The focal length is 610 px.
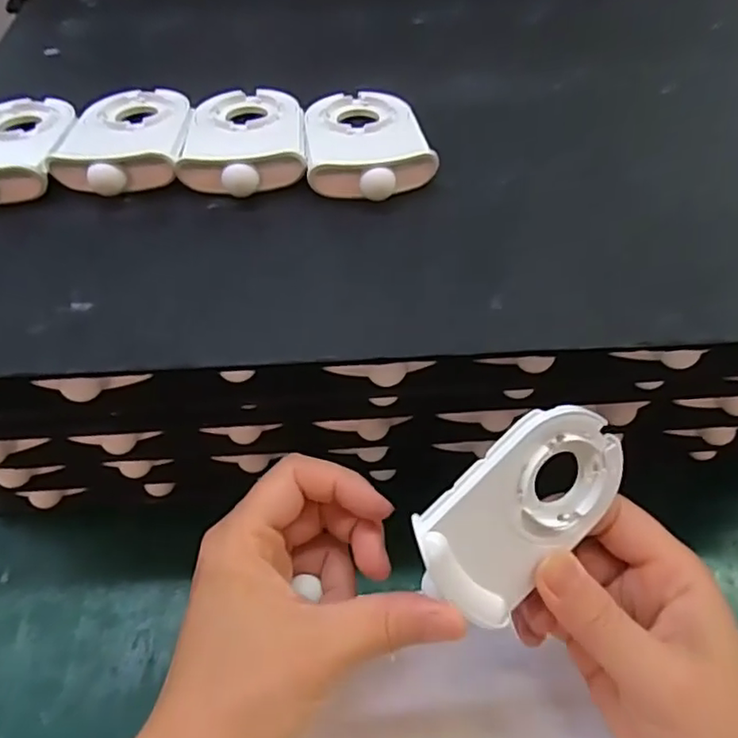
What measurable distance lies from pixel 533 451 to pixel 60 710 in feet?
0.80

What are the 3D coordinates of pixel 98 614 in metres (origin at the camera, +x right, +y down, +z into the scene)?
(-0.134, 0.121, 0.302)

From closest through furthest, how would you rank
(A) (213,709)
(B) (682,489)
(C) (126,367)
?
(A) (213,709) → (C) (126,367) → (B) (682,489)

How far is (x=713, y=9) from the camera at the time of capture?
1.270 feet

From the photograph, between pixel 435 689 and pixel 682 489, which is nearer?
pixel 435 689

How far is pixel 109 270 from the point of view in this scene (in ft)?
0.85

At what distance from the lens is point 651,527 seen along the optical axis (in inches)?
9.30

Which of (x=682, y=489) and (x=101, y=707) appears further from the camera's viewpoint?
(x=682, y=489)

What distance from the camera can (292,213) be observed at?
27.6 cm

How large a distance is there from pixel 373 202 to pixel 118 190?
0.12 m

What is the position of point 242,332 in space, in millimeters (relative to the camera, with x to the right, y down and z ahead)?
(-48, -14, 233)

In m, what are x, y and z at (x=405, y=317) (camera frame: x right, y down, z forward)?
(0.014, -0.020, 0.237)

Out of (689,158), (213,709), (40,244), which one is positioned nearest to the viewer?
(213,709)

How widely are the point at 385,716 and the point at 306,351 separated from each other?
169mm

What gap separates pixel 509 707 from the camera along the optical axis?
0.28 meters

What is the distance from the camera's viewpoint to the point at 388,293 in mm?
245

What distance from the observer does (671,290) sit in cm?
24.4

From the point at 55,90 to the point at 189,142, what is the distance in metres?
0.11

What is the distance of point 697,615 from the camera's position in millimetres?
220

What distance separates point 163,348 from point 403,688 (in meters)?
0.18

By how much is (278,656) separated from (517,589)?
0.293ft

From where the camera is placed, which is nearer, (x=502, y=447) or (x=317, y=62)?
(x=502, y=447)

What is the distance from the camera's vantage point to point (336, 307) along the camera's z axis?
0.24 metres
